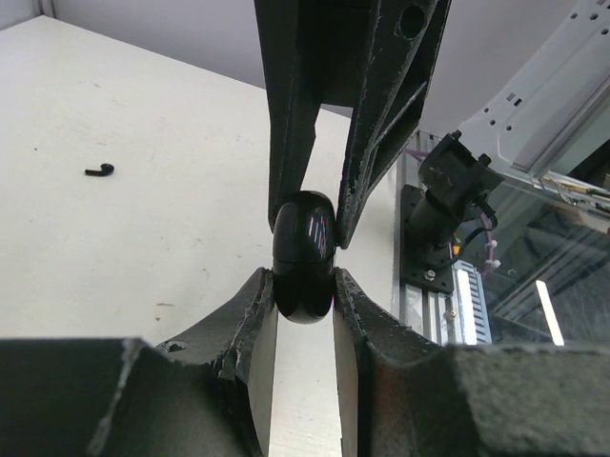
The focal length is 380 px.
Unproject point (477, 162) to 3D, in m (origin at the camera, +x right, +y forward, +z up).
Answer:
(0.191, 0.414, 0.078)

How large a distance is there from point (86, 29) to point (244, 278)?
61.5 centimetres

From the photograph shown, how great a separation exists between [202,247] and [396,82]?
338 millimetres

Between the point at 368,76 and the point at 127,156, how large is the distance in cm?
44.8

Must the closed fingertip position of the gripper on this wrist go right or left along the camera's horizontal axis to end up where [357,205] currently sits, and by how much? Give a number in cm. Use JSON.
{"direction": "right", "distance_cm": 2.0}

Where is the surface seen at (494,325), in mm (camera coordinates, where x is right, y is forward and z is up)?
(232, 456, -114)

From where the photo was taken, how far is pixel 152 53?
2.264ft

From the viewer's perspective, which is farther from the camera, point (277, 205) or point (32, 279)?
point (32, 279)

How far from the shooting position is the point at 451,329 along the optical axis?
0.435 metres

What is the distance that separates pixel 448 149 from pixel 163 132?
391 mm

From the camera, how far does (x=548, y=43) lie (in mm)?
373

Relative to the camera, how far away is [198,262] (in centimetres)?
40.7

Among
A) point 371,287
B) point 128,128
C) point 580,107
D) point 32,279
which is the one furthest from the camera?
point 580,107

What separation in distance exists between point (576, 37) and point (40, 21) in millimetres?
826

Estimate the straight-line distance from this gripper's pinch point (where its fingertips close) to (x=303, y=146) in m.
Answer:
0.056

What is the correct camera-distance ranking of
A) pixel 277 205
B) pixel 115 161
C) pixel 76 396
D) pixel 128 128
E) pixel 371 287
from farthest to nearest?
pixel 128 128 > pixel 115 161 > pixel 371 287 > pixel 277 205 > pixel 76 396

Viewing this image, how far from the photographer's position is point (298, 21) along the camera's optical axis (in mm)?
127

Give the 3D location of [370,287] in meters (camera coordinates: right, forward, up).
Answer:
(0.078, 0.447, -0.066)

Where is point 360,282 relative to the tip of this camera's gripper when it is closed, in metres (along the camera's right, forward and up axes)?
(0.066, 0.299, -0.042)

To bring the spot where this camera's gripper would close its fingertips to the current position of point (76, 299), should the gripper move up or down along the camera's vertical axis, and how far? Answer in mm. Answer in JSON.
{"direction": "down", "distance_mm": 45}

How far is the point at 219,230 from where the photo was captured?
44.5cm

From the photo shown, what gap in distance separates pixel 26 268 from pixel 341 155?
45.1 cm

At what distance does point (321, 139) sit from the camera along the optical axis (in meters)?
0.637

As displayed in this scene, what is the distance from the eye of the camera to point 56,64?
1.940 feet

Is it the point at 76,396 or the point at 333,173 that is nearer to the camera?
the point at 76,396

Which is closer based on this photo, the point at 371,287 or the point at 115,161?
the point at 371,287

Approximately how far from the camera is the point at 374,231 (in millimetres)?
514
